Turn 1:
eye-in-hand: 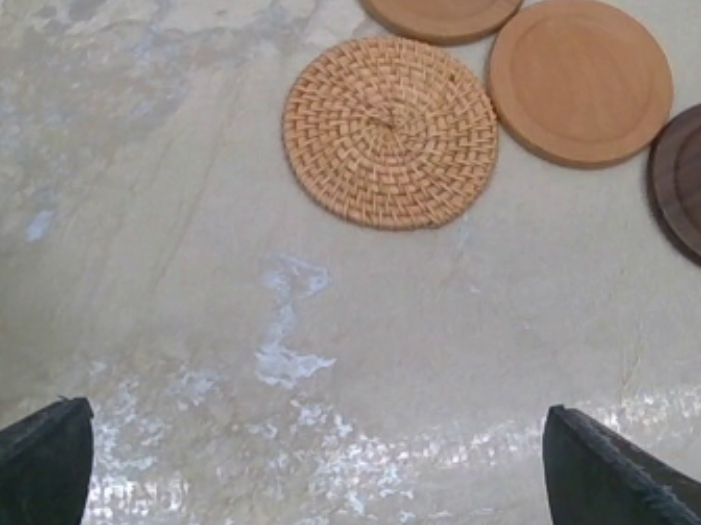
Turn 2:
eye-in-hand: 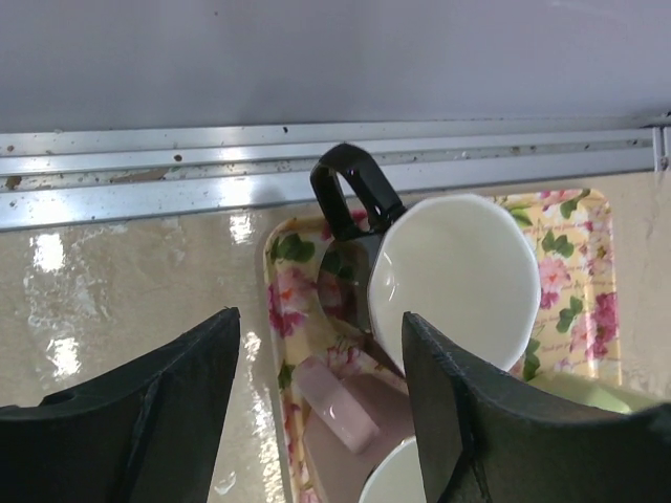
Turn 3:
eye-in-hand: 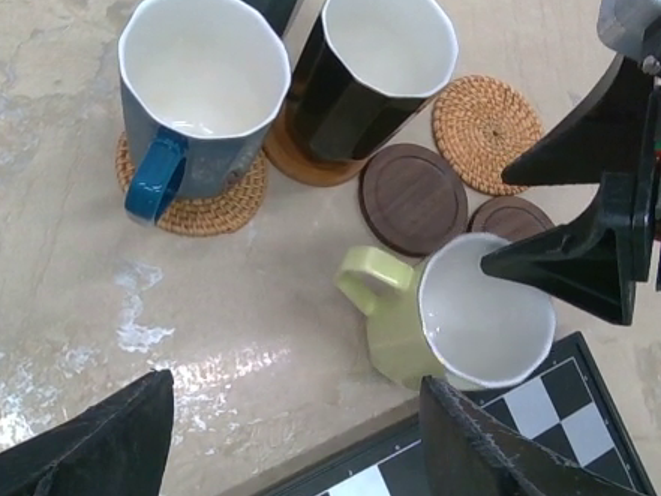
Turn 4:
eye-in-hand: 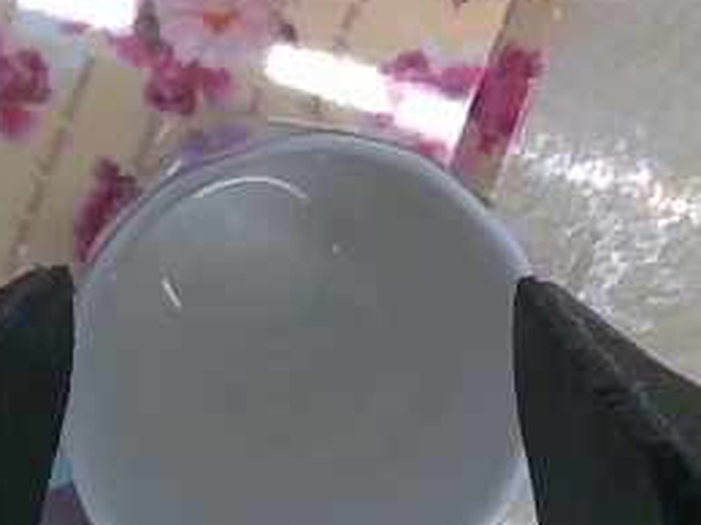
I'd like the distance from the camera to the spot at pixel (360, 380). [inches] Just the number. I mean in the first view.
13.5
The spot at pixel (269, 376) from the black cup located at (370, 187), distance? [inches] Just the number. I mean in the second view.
5.9
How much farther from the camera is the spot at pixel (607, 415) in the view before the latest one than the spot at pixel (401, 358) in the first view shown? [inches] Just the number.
3.1
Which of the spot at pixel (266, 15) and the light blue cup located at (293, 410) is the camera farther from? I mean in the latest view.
spot at pixel (266, 15)
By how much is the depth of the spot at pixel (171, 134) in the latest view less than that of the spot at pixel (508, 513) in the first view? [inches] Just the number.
2.1
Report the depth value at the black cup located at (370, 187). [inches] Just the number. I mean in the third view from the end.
6.6
